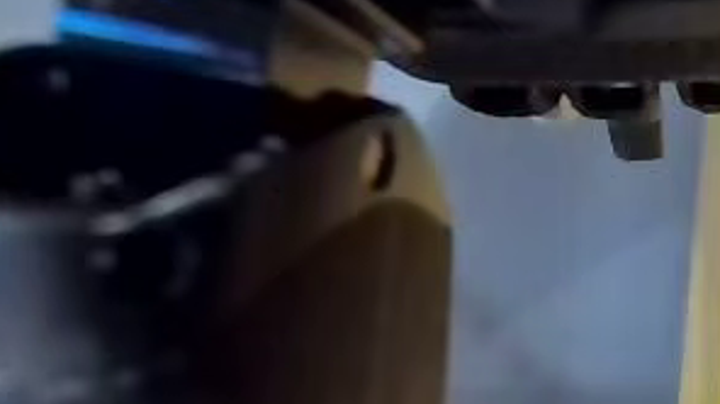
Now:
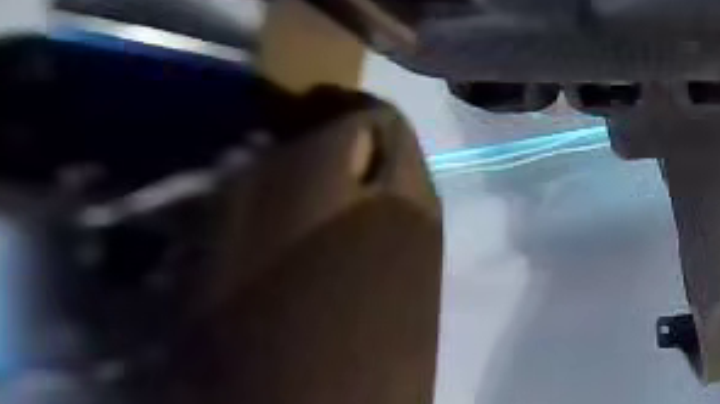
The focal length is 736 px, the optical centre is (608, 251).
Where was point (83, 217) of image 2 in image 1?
on the gripper
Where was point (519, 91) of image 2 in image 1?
on the gripper
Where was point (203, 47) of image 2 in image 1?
moved
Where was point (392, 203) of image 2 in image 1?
on the gripper
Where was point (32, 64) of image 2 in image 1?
on the gripper
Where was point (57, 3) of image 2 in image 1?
on the gripper
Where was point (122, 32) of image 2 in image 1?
moved
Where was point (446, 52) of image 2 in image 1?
on the gripper
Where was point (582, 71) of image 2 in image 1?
on the gripper
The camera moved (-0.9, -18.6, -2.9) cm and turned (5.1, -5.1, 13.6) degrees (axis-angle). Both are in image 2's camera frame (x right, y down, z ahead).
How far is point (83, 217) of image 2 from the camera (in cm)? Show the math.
Same point in image 1: it moves with the camera, so can't triangulate
Depth by eye ≈ 3.9 cm
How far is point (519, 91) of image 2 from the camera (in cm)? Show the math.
Same point in image 1: it moves with the camera, so can't triangulate
Depth by eye ≈ 9.3 cm
